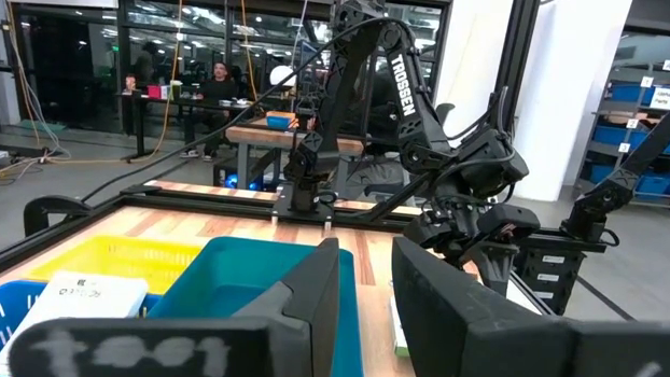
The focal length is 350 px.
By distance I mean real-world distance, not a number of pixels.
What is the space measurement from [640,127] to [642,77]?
536 mm

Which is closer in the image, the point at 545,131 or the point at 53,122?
the point at 545,131

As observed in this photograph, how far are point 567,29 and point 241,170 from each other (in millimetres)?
3540

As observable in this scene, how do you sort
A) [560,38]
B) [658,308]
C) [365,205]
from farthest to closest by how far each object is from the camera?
1. [560,38]
2. [658,308]
3. [365,205]

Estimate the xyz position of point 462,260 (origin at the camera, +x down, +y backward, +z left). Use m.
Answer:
(0.092, -0.444, -0.164)

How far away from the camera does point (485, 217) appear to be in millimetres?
408

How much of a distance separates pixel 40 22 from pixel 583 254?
6192 mm

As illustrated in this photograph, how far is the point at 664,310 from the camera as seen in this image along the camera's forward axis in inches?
88.37

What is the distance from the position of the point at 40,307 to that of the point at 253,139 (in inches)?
74.21

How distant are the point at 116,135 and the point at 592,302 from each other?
5.797 m

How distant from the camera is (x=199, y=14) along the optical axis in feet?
14.104

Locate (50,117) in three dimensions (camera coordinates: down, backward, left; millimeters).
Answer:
(-984, -4856, 3973)

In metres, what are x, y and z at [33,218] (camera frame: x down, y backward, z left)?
(0.051, -0.602, 0.522)

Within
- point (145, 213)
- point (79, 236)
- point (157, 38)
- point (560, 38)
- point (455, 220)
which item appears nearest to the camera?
point (455, 220)

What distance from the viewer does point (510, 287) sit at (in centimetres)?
56.5

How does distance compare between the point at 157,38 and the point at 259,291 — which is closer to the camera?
the point at 259,291

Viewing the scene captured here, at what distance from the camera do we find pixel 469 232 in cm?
42.6

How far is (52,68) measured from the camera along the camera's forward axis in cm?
467.6

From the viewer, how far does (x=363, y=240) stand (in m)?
0.681

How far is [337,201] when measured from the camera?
845 mm

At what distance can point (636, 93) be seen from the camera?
355.6 cm

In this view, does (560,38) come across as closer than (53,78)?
Yes

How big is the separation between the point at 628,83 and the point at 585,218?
13.190 ft
